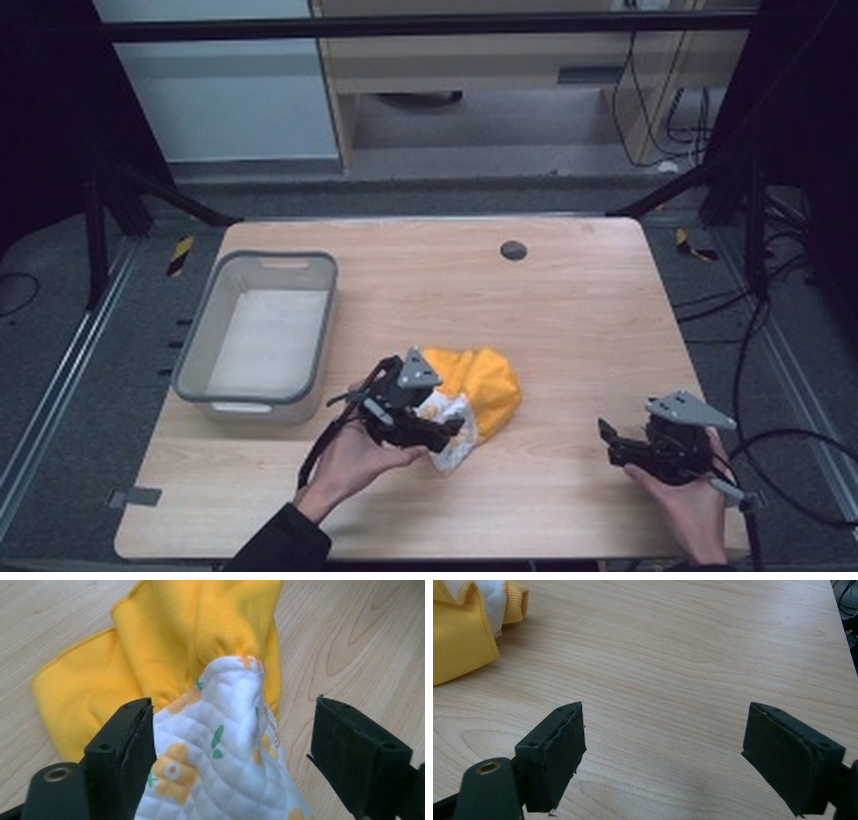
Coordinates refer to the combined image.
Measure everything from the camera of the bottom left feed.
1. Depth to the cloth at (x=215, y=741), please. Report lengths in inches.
Looks like 3.9 inches.
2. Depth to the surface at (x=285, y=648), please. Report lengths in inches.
Looks like 9.0 inches.
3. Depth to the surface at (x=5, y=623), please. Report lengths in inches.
Looks like 8.9 inches.
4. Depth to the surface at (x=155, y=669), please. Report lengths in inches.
Looks like 7.1 inches.
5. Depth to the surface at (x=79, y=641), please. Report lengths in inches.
Looks like 8.6 inches.
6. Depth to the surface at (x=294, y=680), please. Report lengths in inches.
Looks like 8.5 inches.
